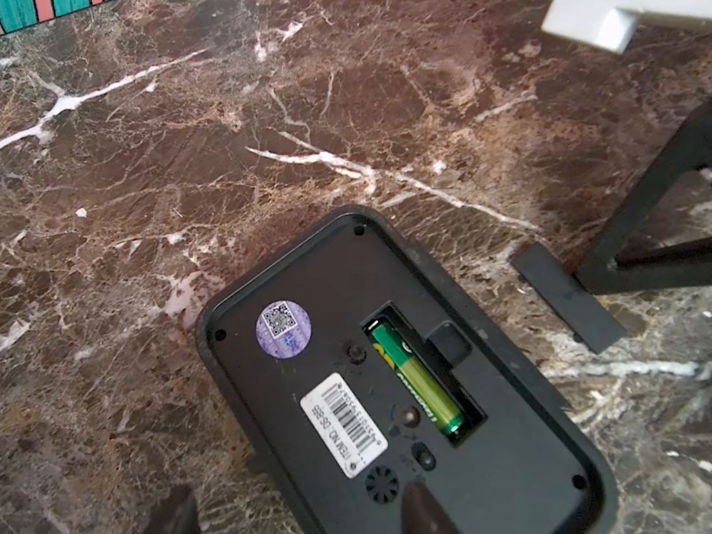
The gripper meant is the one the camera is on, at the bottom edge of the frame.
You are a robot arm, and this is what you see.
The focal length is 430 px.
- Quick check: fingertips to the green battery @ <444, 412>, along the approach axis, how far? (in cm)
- 6.4 centimeters
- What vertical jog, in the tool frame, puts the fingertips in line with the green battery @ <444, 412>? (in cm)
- down: 3.8 centimeters
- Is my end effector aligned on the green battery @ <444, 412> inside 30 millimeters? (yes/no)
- no
